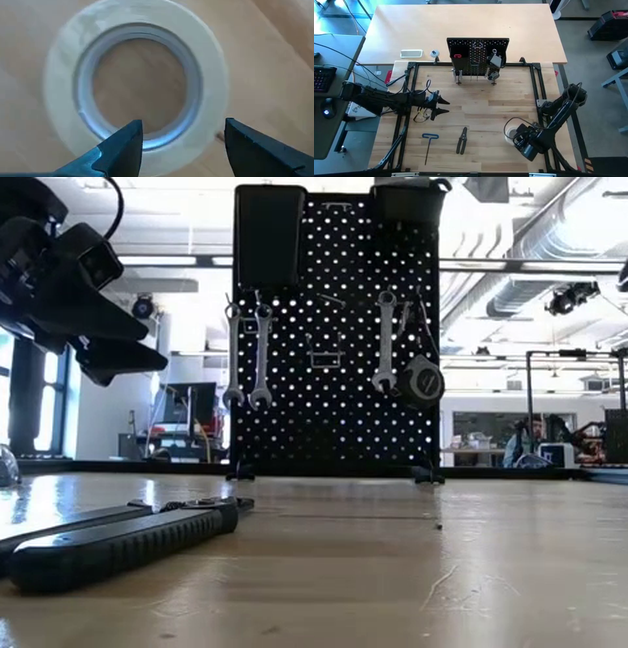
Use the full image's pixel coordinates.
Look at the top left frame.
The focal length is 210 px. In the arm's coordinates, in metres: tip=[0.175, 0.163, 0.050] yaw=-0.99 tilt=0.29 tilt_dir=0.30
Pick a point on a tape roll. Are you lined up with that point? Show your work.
Tape roll: at (134, 91)
Spot straight below the gripper: (172, 108)
Gap right in the image ≈ -0.030 m
Gap up in the image ≈ 0.014 m
Image right, in the arm's axes = (cos(yaw), sin(yaw)) = (cos(-0.99), sin(-0.99)) = (0.549, -0.836)
Image up, in the arm's axes = (-sin(yaw), cos(yaw)) = (0.836, 0.549)
Move = gap right * image right + gap up * image up = -0.030 * (0.549, -0.836) + 0.014 * (0.836, 0.549) = (-0.005, 0.033) m
Goal = tip + move = (0.175, 0.163) + (-0.005, 0.033) = (0.170, 0.196) m
Distance to move = sqrt((-0.005)^2 + 0.033^2) = 0.033 m
Lined up (within 0.02 m)? 0.033 >= 0.02, so no
